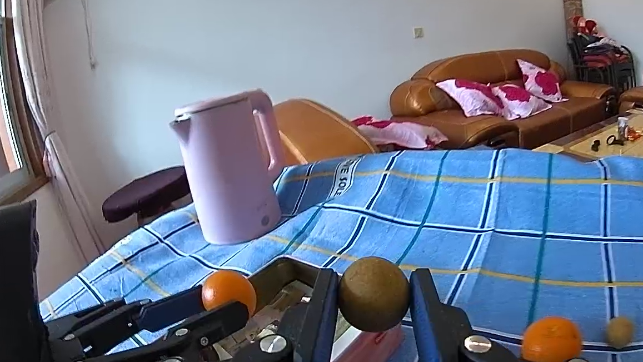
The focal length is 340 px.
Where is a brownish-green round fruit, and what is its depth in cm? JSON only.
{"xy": [374, 289], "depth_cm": 10.8}
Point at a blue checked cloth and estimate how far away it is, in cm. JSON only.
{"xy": [519, 237], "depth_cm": 36.2}
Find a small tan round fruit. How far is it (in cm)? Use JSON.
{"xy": [621, 327], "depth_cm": 19.4}
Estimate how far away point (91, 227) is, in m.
1.603
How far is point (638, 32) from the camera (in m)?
2.666
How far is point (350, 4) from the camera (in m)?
2.313
